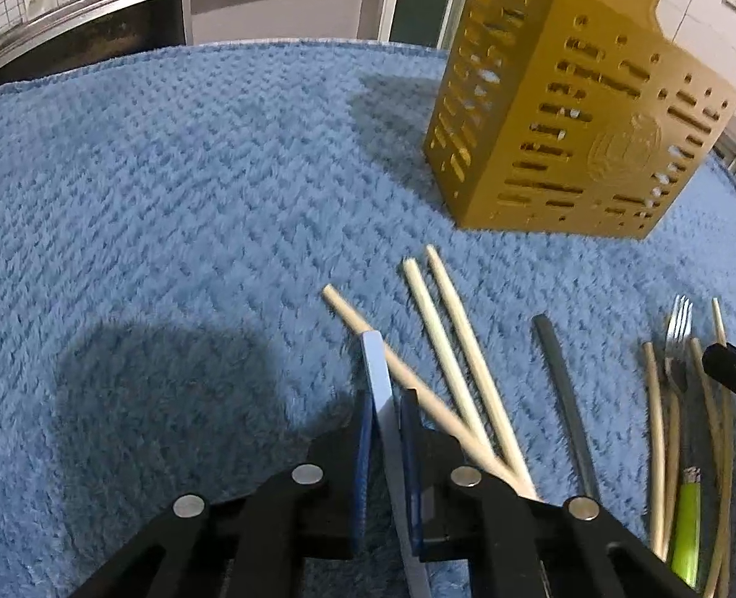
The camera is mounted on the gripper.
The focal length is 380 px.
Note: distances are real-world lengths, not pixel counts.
The segment joining the spot at [108, 380] and the spot at [545, 138] has a length of 8 in.
The nearer to the camera, of the spot at [622, 266] and the spot at [545, 138], is the spot at [545, 138].
The spot at [287, 248] appears at a camera distance of 7 in.
The range from the camera to the spot at [108, 380] is 5 in.
In this image, the depth of the spot at [281, 491] is roughly 3 in.
Of the spot at [151, 67] and the spot at [246, 112], the more remote from the camera is the spot at [151, 67].
The 3D distance between the spot at [281, 491] and the spot at [151, 67] comes to 15 in.
